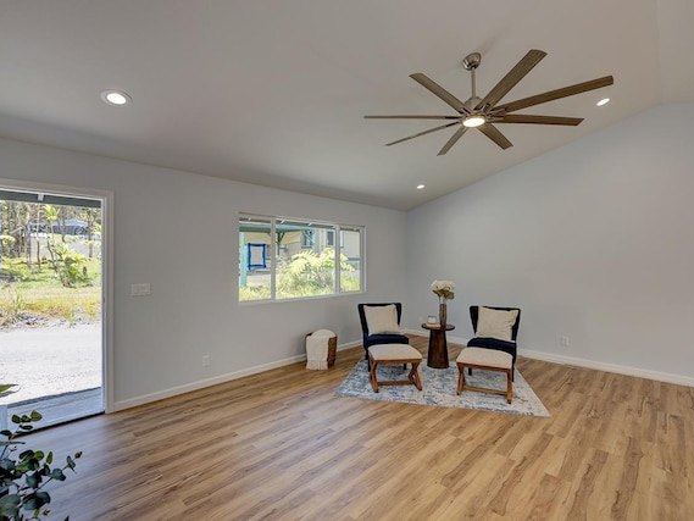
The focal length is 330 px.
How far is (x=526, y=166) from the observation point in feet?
16.8

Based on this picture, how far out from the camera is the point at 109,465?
7.82 ft

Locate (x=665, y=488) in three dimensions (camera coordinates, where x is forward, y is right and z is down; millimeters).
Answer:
(2144, 2066, 1480)

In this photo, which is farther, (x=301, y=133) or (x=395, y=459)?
(x=301, y=133)

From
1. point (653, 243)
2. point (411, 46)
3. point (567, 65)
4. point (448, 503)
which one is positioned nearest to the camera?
point (448, 503)

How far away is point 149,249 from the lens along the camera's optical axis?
3429 mm

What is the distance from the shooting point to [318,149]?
3642 mm

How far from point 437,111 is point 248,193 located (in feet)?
8.01

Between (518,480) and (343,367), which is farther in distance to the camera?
(343,367)

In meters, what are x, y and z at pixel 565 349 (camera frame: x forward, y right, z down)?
(4.76, 3.14, 1.28)

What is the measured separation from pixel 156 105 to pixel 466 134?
319cm

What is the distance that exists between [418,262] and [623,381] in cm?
347

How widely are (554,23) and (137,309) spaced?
4362mm

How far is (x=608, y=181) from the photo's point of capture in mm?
4423

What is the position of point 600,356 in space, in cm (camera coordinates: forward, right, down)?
(447, 343, 130)

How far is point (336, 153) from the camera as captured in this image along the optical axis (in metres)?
3.78

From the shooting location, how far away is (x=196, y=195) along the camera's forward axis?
12.4 feet

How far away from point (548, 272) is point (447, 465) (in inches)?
143

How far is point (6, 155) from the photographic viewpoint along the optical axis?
2.71 metres

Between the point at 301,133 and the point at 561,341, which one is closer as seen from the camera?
the point at 301,133

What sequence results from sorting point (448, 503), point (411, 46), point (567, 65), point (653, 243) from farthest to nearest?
1. point (653, 243)
2. point (567, 65)
3. point (411, 46)
4. point (448, 503)

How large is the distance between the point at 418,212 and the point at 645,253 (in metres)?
3.44

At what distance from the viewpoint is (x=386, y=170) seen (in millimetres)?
4470
